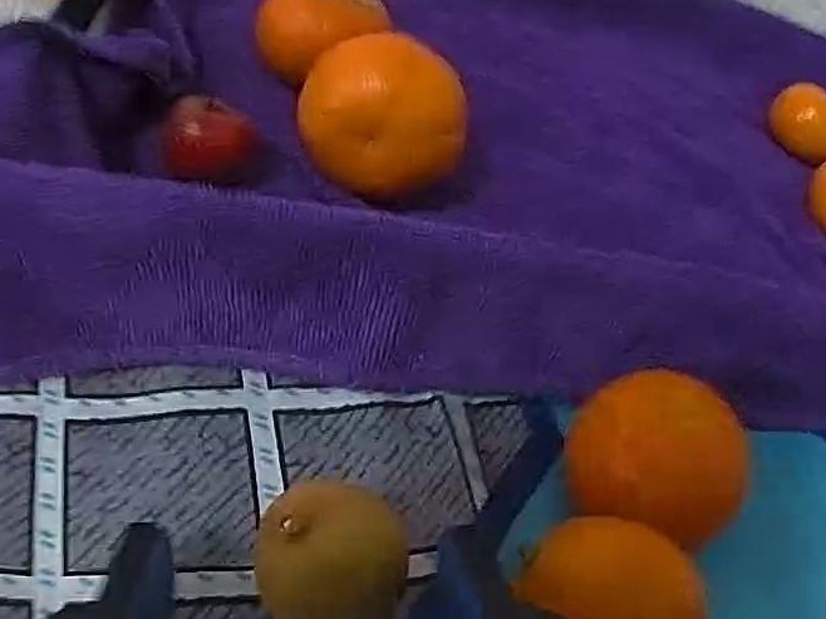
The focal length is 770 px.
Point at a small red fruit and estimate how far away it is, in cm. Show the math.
Pixel: (207, 142)
Opposite edges: (164, 134), (260, 144)
Apparent size = √((260 - 164)² + (144 - 134)²) = 97 px
Actual size ≈ 2.4 cm
Depth = focal length × actual size / apparent size = 770 × 2.4 / 97 = 19.1 cm
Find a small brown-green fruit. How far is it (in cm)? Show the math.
Pixel: (333, 544)
Opposite edges: (255, 562), (406, 562)
Apparent size = 406 - 255 = 151 px
Actual size ≈ 2.4 cm
Depth = focal length × actual size / apparent size = 770 × 2.4 / 151 = 12.2 cm
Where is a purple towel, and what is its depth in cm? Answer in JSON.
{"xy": [619, 221], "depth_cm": 20.7}
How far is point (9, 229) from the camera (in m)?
0.136
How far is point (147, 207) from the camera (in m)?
0.137
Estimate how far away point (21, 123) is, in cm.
15.1
